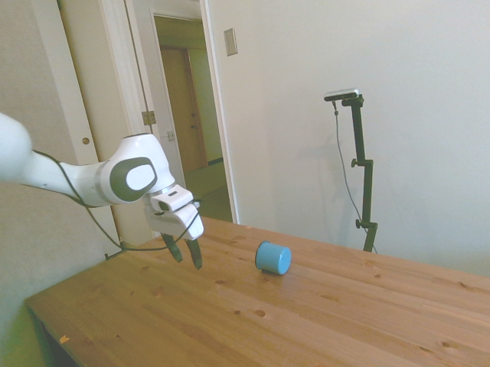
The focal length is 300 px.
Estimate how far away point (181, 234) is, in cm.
71.0
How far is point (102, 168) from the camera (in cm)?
60.8
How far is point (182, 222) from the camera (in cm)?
66.8
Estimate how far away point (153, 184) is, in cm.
64.7
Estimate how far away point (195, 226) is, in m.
0.682
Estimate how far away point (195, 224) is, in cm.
68.2
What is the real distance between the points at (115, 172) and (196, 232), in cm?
21.5
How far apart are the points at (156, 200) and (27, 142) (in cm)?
27.6
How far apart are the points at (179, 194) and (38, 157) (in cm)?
27.5
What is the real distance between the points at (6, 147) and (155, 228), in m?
0.419
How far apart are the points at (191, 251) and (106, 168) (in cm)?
27.3
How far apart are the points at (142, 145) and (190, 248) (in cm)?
26.2
